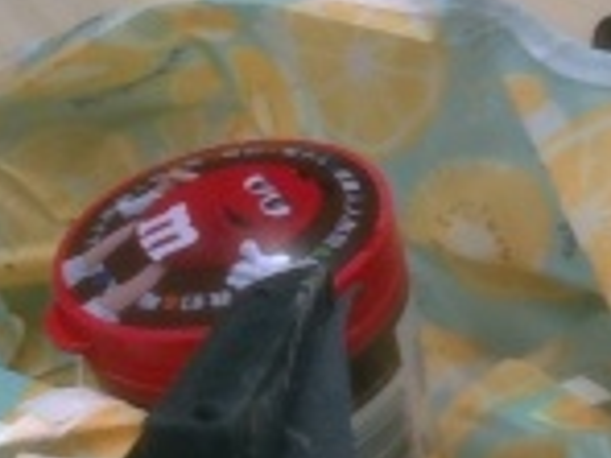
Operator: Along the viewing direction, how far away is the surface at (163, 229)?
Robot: roughly 17.7 centimetres
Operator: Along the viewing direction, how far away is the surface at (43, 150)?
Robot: roughly 32.4 centimetres
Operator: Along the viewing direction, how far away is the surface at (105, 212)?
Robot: roughly 18.6 centimetres
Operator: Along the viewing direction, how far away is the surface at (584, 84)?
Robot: roughly 18.8 centimetres
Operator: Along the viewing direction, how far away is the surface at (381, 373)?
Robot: roughly 17.1 centimetres
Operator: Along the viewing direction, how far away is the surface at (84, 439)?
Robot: roughly 14.3 centimetres
